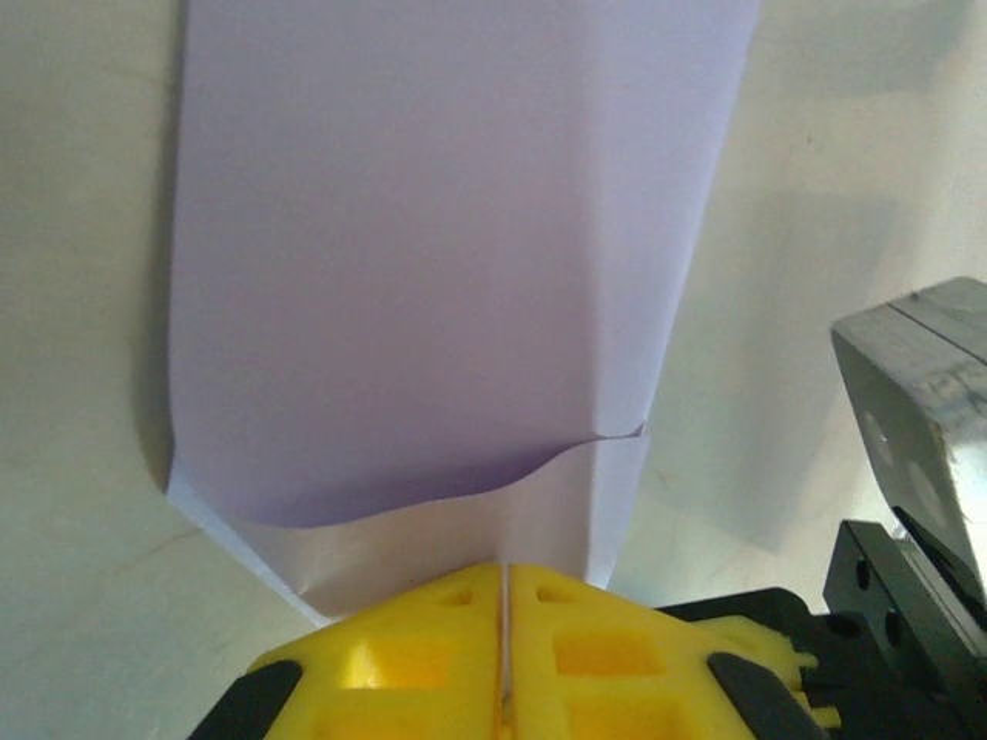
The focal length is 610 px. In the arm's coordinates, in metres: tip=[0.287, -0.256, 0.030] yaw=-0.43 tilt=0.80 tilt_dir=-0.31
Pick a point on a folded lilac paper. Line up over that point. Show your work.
Folded lilac paper: at (448, 247)
Where the gripper would land: (447, 556)
Error right in the image ≈ 0.002 m
Error up in the image ≈ 0.051 m
Image right, in the arm's axes = (cos(yaw), sin(yaw)) = (cos(-0.43), sin(-0.43)) = (0.909, -0.417)
Image up, in the arm's axes = (-sin(yaw), cos(yaw)) = (0.417, 0.909)
Move = error right × image right + error up × image up = 0.002 × (0.909, -0.417) + 0.051 × (0.417, 0.909) = (0.023, 0.046) m
Target = tip + move = (0.287, -0.256) + (0.023, 0.046) = (0.310, -0.210) m
Length of the move = √(0.023² + 0.046²) = 0.051 m
Lined up to begin with (within 0.02 m)? 0.051 ≥ 0.02, so no
